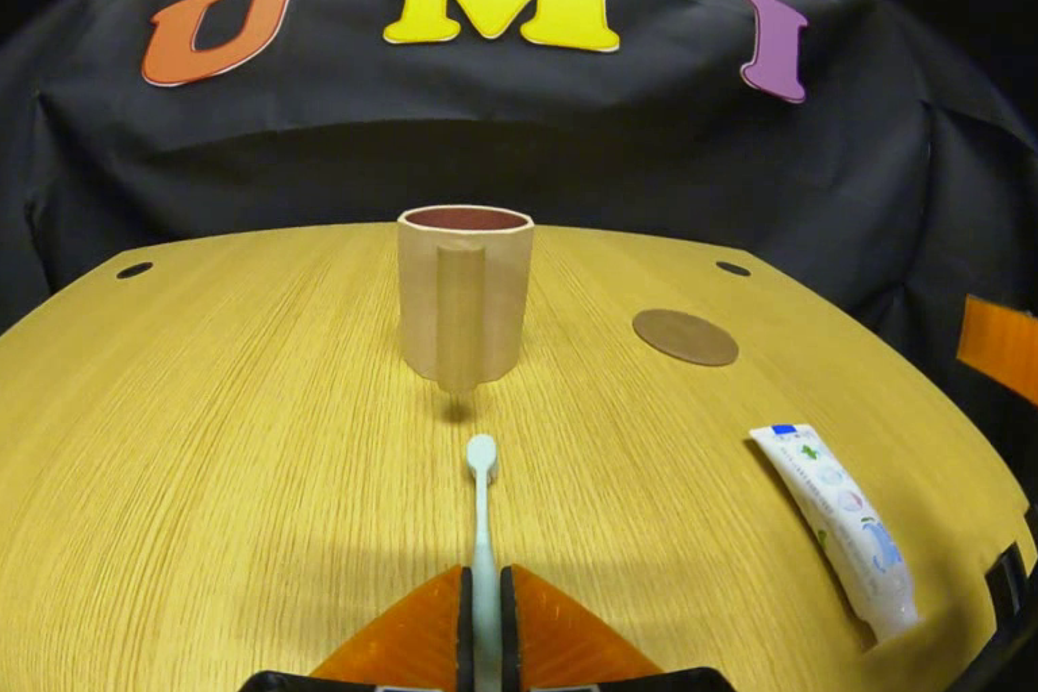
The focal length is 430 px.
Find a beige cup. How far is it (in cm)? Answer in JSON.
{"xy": [466, 243], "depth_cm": 18.5}
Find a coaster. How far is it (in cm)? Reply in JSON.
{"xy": [683, 334], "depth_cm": 32.6}
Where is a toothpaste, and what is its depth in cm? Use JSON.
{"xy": [826, 489], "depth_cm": 17.3}
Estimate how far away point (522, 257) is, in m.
0.22
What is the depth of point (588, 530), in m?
0.18
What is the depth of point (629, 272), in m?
0.44
